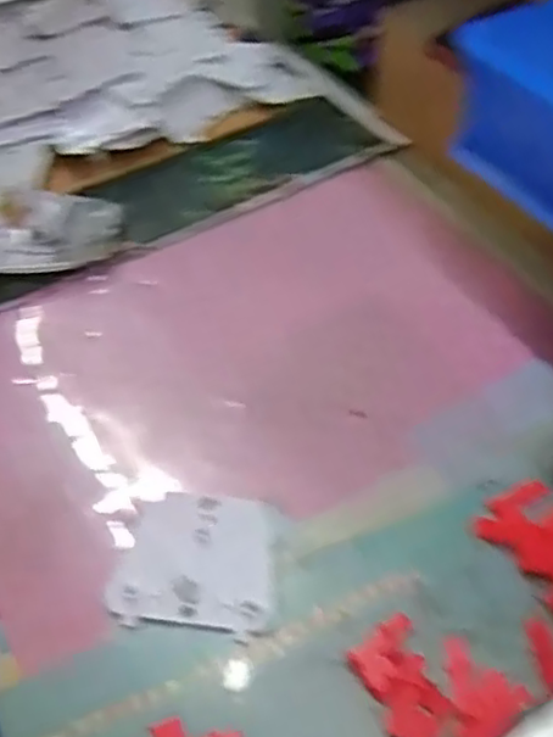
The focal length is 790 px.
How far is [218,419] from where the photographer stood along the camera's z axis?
47.8cm

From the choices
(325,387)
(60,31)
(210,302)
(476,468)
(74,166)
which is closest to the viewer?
(476,468)

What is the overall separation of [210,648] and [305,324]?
8.72 inches

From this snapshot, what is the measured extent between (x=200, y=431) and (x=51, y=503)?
0.093 metres

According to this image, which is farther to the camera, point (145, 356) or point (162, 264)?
point (162, 264)

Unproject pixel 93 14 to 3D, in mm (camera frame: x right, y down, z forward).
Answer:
(-184, -356, 784)

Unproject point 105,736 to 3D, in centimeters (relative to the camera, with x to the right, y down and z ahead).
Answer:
(-7.7, 16.5, 36.3)

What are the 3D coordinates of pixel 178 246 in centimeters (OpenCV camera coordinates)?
(-7.3, -9.1, 58.7)

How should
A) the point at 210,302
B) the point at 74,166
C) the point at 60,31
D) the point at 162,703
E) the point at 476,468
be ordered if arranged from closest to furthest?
1. the point at 162,703
2. the point at 476,468
3. the point at 210,302
4. the point at 74,166
5. the point at 60,31

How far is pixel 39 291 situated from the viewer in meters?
0.564

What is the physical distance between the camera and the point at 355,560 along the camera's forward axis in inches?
16.20

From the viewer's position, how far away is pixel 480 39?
0.417 metres

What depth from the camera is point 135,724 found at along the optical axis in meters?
0.364

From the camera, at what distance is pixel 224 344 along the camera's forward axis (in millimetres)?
519

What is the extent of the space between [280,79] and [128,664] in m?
0.523

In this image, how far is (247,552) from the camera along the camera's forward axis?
1.342 ft

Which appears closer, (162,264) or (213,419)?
(213,419)

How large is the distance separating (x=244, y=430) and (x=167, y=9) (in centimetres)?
52.2

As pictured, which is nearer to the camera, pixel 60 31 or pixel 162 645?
pixel 162 645

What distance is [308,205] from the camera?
60.9 centimetres

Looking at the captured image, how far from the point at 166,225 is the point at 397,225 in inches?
6.99

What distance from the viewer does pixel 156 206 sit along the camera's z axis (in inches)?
24.33

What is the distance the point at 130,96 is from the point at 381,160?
21.6cm
